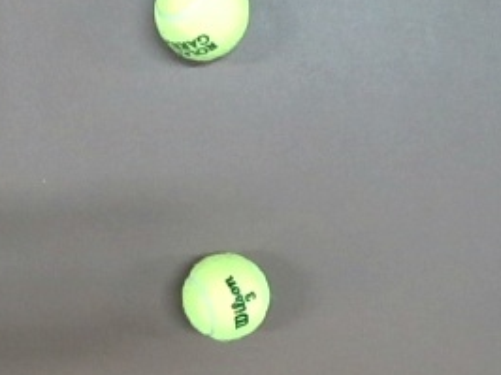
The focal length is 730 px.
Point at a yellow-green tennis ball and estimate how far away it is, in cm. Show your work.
Location: (202, 6)
Edges: (155, 11), (247, 11)
Size in pixels = 247 - 155 = 92 px
Actual size ~ 6.5 cm
Depth = focal length * actual size / size in pixels = 730 * 6.5 / 92 = 51.6 cm
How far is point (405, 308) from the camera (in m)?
0.612
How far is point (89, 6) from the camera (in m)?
0.557
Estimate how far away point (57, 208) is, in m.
0.595
